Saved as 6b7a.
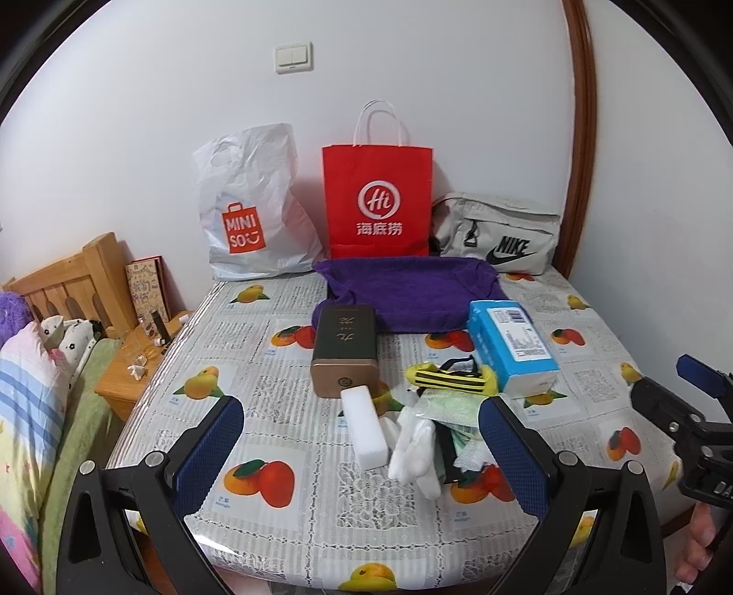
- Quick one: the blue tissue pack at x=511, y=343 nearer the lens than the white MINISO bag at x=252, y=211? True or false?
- true
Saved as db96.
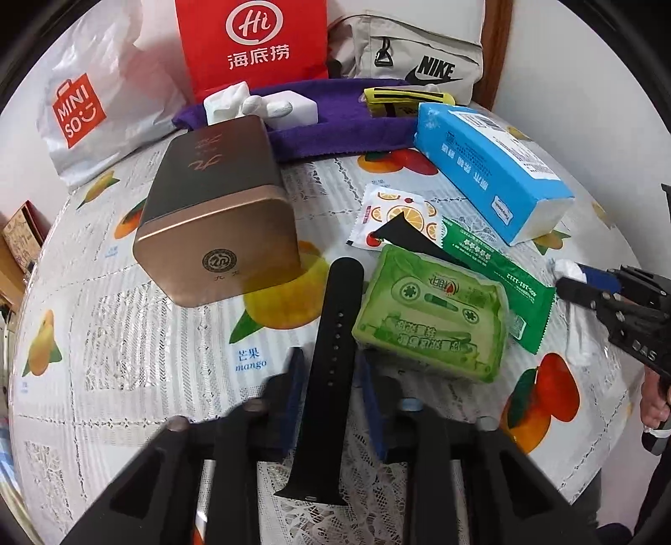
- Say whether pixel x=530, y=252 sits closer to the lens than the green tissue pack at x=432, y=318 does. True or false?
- false
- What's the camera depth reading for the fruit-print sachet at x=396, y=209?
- 0.175 m
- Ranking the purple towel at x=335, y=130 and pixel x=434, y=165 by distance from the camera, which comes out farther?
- pixel x=434, y=165
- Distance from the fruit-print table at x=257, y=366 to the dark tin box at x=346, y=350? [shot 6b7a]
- 0.151 m
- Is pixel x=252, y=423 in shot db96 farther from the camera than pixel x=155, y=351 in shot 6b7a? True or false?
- false
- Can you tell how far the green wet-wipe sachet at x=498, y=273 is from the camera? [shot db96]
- 0.149 m
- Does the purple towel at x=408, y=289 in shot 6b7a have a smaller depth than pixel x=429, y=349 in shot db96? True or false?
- false
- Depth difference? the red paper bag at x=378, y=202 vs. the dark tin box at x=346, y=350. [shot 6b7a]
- 0.222 m
